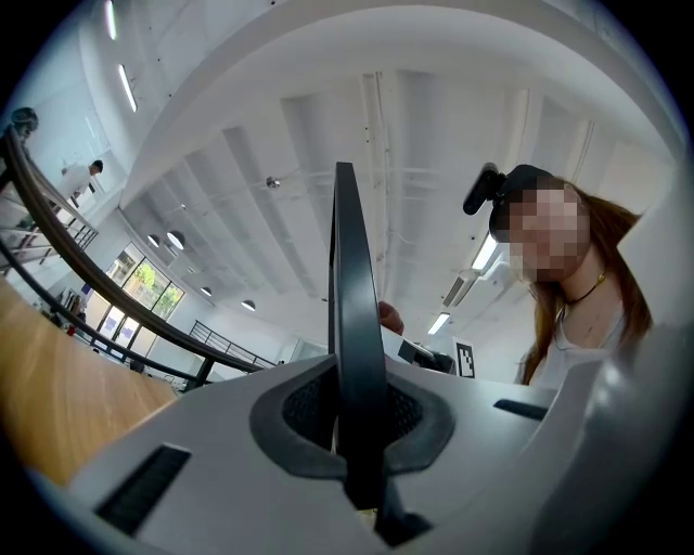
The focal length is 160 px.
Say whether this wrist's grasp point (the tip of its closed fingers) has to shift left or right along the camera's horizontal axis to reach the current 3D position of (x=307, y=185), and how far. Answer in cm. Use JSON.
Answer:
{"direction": "left", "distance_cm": 69.5}

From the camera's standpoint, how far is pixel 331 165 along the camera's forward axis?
91.48 inches

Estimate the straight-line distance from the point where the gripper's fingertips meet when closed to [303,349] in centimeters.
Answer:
759.4

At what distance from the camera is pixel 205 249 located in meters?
5.264

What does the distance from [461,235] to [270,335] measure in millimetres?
7310

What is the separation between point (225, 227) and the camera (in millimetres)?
4178

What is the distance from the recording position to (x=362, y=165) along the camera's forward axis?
85.74 inches

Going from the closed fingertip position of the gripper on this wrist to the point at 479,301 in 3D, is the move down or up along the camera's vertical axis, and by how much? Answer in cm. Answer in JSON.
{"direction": "down", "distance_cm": 47.1}

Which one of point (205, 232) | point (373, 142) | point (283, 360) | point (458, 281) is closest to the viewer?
point (373, 142)

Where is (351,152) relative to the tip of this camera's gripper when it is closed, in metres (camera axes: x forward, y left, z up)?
(1.960, -0.081, 1.855)

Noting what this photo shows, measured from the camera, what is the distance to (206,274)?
6.372 metres

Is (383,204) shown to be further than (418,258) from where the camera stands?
No

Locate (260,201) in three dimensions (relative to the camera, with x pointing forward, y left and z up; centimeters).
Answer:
(327.1, 190.5, 167.4)

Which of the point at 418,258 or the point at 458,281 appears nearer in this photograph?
the point at 458,281

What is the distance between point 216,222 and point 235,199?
1.392m

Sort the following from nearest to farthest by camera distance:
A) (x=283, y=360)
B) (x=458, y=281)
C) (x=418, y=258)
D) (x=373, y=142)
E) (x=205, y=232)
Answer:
(x=373, y=142), (x=458, y=281), (x=418, y=258), (x=205, y=232), (x=283, y=360)

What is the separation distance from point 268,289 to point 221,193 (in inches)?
169.48

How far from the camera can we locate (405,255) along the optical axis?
10.578ft

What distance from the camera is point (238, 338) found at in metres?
6.004

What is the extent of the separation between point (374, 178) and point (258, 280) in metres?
5.761

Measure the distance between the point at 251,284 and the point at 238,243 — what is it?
2.663m

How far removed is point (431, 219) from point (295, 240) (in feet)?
10.299

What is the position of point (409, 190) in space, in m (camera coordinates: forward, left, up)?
(2.227, -0.958, 1.288)

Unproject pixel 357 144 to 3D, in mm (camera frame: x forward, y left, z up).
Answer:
(1964, -163, 1855)

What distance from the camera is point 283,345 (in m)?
6.359

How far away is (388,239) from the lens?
306.9 centimetres

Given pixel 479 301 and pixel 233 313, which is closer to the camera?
pixel 479 301
